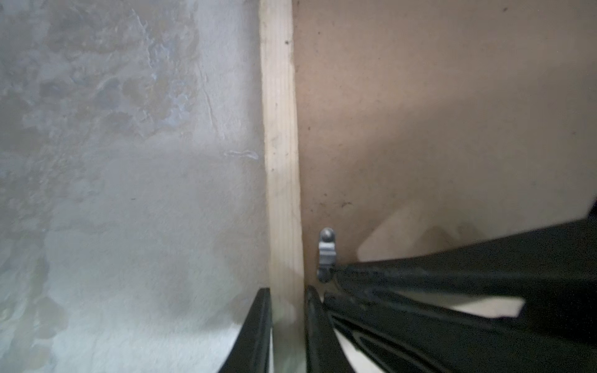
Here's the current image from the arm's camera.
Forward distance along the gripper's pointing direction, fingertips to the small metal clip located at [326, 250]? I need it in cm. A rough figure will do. 1
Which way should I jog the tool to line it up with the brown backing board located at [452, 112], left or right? right
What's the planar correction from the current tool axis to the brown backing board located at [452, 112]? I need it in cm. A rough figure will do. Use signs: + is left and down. (-8, -7)
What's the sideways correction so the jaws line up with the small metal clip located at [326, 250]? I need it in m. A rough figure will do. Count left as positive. -0.02
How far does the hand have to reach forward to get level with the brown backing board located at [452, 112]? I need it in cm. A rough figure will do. 4
